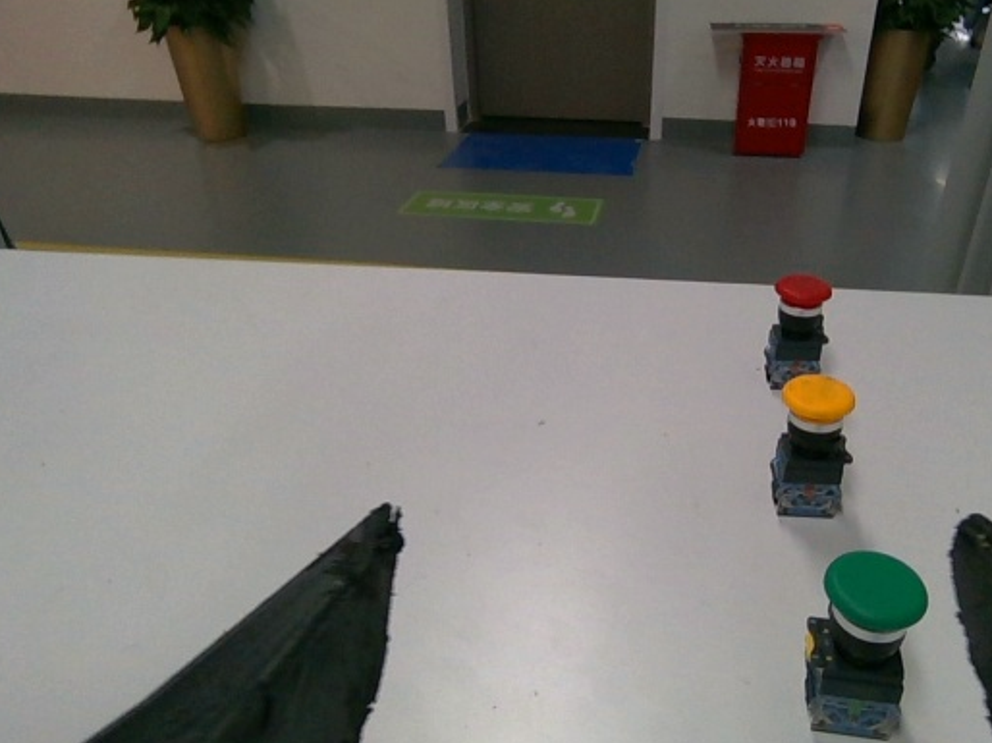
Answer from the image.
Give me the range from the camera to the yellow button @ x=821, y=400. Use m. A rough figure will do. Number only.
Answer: 0.40
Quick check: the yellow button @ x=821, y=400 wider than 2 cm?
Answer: yes
